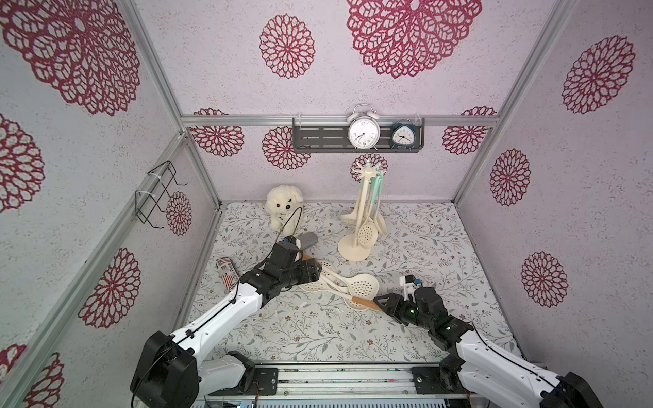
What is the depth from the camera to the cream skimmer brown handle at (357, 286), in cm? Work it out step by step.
Edges: (357, 272), (357, 299)
Real span ≈ 9.6 cm
Apparent span = 299 - 272 = 27 px
Focal length ≈ 250 px
Depth = focal length × real span / apparent span = 250 × 9.6 / 27 = 88.9 cm
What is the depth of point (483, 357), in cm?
54.2
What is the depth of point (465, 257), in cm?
104.1
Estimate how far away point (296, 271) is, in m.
0.718
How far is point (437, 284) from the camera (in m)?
0.963
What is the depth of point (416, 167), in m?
1.147
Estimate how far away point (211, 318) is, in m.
0.477
